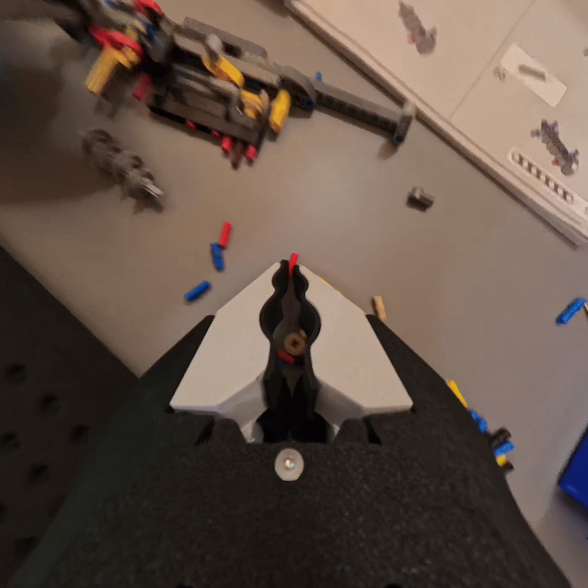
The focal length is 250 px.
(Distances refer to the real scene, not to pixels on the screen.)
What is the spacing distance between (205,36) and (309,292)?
17.9cm

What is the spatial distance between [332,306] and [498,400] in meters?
0.15

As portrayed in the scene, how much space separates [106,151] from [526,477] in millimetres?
329

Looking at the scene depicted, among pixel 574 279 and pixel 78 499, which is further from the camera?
pixel 574 279

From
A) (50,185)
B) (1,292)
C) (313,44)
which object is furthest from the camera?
(313,44)

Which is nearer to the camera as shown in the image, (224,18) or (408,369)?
(408,369)

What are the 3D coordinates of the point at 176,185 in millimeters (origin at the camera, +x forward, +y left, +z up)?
(155, 74, 68)

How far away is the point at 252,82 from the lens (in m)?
0.16

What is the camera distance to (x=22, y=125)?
147 millimetres

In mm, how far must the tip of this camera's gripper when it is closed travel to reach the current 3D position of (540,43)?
258

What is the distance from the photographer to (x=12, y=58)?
5.87 inches

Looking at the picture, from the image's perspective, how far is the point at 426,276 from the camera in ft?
0.55

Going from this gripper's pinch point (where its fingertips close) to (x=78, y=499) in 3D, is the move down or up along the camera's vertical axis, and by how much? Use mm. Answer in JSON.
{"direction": "down", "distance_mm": 55}

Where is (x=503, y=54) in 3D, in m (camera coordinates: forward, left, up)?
(0.182, -0.154, 0.177)

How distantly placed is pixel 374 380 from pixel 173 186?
159 millimetres

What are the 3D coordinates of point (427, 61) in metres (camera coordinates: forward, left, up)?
(0.175, -0.094, 0.165)

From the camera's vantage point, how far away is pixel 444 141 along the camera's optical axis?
177 mm

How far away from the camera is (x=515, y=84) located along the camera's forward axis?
18.2 centimetres

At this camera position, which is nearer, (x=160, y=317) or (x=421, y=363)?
(x=421, y=363)

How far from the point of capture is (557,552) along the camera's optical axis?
162 mm

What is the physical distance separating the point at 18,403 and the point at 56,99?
17.4 centimetres

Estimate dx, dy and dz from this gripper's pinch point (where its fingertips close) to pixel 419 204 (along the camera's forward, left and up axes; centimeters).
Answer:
(1.9, -8.8, 4.7)

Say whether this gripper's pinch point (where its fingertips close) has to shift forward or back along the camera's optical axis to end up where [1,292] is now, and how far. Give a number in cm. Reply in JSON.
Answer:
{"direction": "back", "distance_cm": 2.8}

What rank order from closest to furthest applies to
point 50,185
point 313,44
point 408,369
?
point 408,369 → point 50,185 → point 313,44

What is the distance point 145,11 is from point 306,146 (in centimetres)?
11.0

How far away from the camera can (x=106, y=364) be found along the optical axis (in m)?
0.13

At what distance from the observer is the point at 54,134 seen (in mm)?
149
